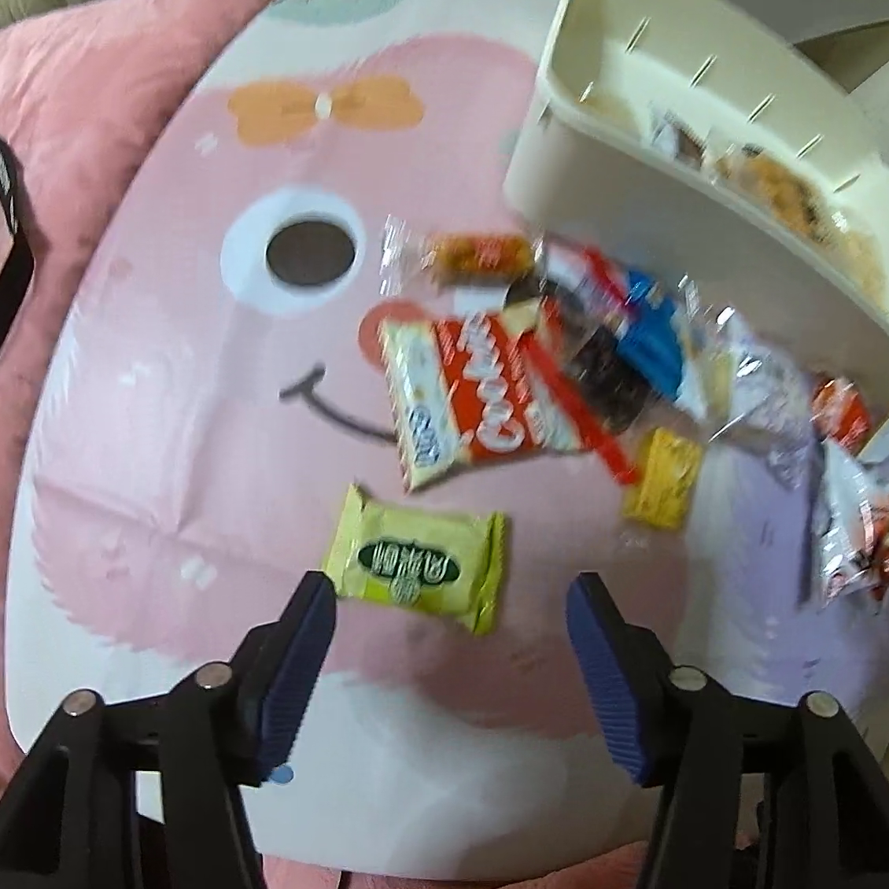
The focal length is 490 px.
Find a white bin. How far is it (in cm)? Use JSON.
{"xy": [586, 178], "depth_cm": 16.2}
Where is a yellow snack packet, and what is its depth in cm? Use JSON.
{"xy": [669, 462], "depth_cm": 19.7}
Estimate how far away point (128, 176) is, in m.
0.326
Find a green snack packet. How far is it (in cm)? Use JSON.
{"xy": [437, 565], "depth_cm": 17.9}
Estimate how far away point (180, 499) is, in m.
0.180
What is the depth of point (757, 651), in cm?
22.0
